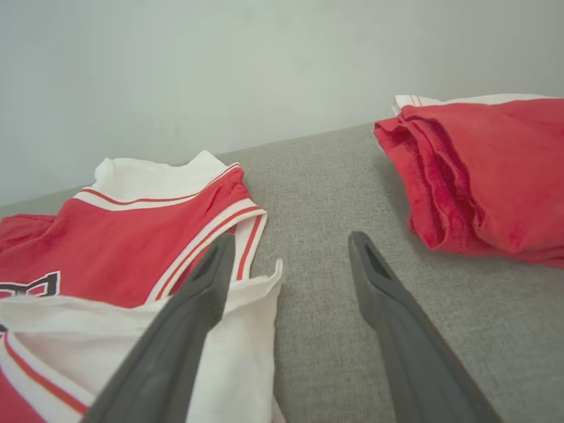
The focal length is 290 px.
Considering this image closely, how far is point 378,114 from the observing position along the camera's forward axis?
1.622 feet

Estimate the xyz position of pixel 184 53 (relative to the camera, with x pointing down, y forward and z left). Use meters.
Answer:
(-0.234, 0.456, 0.143)

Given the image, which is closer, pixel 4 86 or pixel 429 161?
pixel 429 161

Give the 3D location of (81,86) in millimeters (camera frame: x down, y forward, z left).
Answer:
(-193, 477, 310)

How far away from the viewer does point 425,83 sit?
0.47 meters

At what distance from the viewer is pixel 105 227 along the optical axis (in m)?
0.23

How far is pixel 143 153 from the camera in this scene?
53.1 centimetres

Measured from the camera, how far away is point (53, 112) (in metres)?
0.49

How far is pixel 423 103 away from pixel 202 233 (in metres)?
0.19

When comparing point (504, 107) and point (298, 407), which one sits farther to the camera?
point (504, 107)

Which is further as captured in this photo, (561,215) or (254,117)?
(254,117)

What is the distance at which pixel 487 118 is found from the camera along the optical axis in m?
0.19

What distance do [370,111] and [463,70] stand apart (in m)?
0.16

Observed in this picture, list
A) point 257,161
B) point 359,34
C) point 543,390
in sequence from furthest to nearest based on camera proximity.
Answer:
point 359,34 → point 257,161 → point 543,390

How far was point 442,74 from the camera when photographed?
1.514 feet

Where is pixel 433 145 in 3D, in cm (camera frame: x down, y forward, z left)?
(-3.7, 15.7, -8.4)

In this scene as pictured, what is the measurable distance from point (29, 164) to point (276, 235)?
1.853 feet

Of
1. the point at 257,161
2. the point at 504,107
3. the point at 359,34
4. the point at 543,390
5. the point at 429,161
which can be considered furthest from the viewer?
the point at 359,34

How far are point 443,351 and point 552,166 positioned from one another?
6.17 inches

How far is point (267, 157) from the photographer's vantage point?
12.71 inches

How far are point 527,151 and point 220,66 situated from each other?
1.403ft

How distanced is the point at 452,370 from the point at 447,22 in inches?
20.83

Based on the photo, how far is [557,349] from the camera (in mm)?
107
